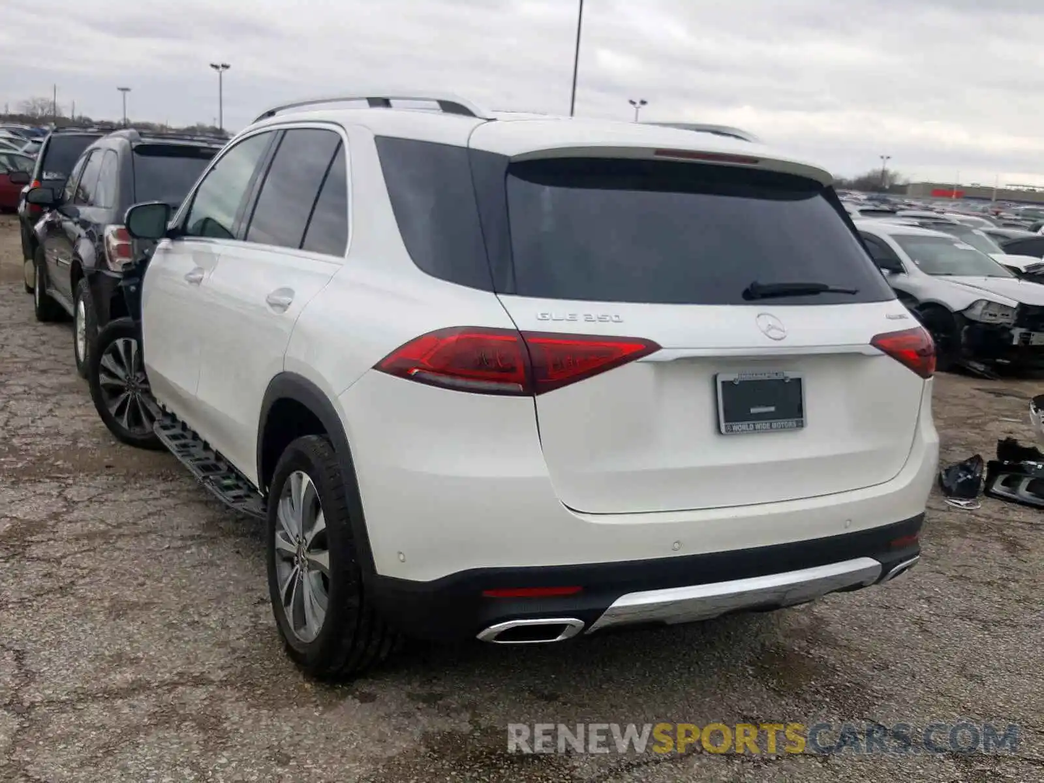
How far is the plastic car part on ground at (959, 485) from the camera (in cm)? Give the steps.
Edges: (973, 455), (972, 509)
True size ≈ 31.1 cm
Apparent size = √((973 − 972)² + (509 − 455)²) = 54 px
Focal length ≈ 990 px
Depth = focal length × true size ÷ apparent size = 990 × 31.1 ÷ 54 = 570.2 cm
